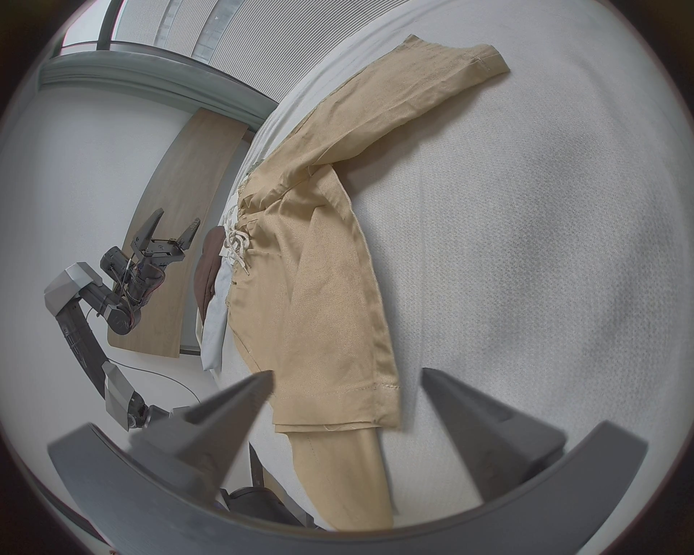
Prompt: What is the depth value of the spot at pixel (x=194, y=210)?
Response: 79.5 centimetres

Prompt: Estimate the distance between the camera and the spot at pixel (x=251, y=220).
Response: 30.0 centimetres

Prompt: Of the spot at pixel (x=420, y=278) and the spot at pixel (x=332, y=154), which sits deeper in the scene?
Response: the spot at pixel (x=332, y=154)

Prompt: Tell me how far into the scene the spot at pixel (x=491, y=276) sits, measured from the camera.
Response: 7.2 centimetres

